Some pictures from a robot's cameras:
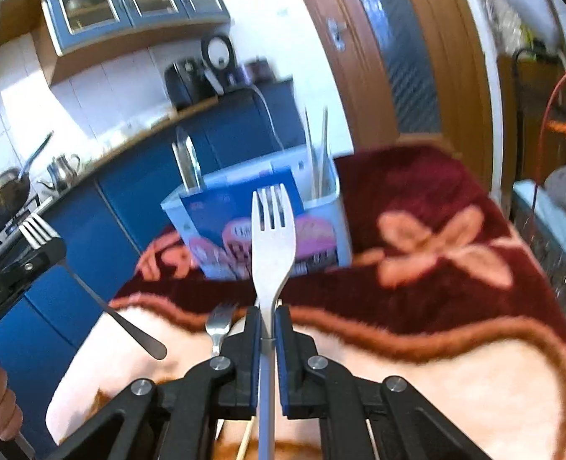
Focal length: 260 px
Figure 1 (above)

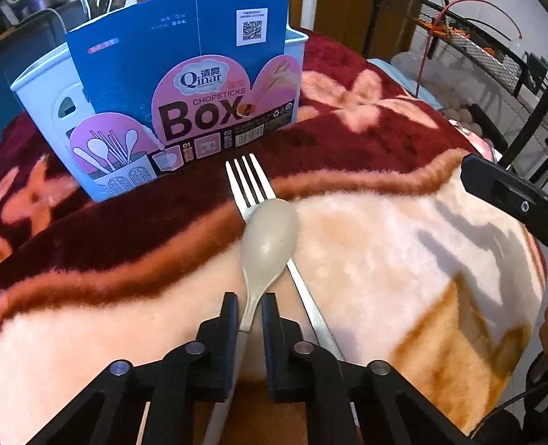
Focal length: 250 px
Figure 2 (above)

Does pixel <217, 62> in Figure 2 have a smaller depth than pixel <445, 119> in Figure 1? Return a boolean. True
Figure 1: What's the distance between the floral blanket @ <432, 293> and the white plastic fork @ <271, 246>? Roughly 0.154 metres.
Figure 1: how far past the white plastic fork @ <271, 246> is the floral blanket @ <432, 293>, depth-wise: Roughly 0.056 metres.
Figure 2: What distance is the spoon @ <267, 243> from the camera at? Roughly 0.124 metres.
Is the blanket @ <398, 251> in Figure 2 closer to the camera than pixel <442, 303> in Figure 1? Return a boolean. True
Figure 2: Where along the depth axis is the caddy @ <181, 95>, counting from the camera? Roughly 0.117 metres.
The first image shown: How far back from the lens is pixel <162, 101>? Roughly 1.221 metres.
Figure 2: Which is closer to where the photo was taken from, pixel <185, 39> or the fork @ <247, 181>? Pixel <185, 39>.
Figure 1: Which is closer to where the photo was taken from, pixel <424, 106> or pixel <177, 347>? Pixel <177, 347>.
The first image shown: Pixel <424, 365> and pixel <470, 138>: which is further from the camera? Pixel <470, 138>.
